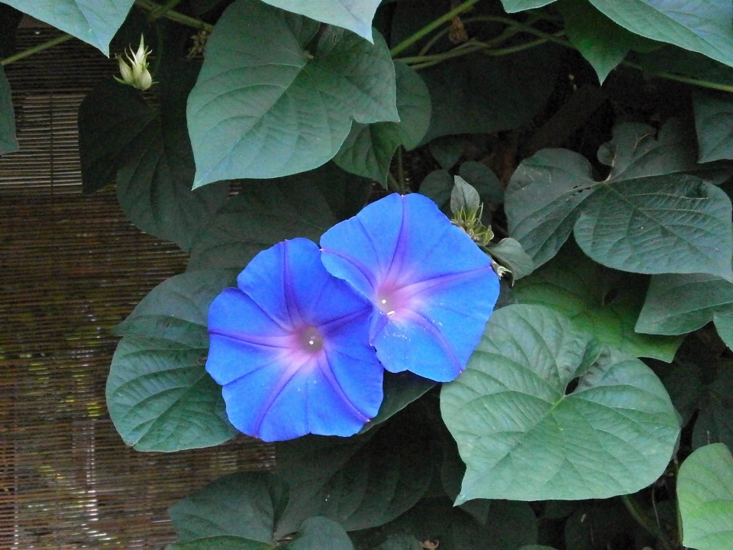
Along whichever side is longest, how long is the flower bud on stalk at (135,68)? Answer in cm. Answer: 2.4
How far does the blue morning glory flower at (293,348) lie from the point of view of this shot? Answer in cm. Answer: 43.7
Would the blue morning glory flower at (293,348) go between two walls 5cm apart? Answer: No
